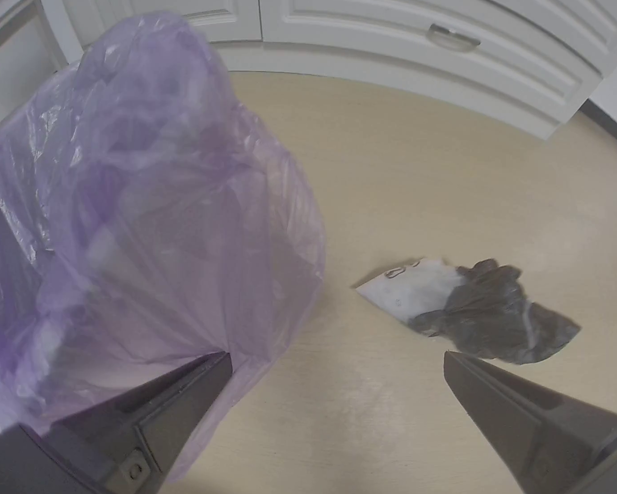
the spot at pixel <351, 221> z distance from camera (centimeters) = 32.2
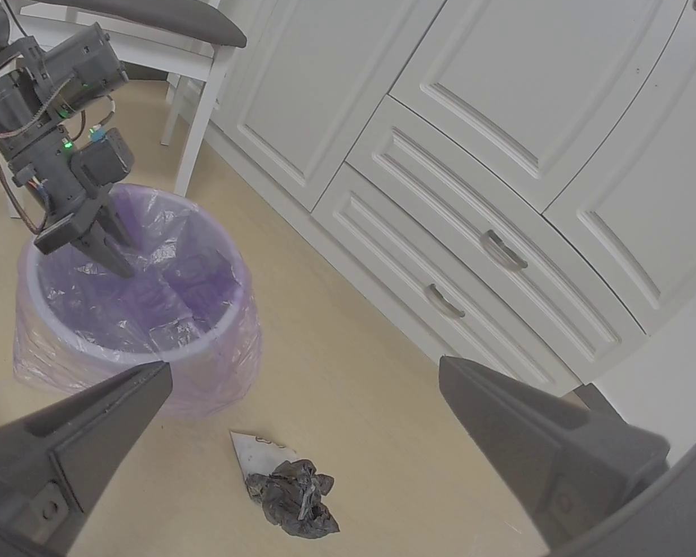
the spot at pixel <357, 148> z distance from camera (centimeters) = 62.8
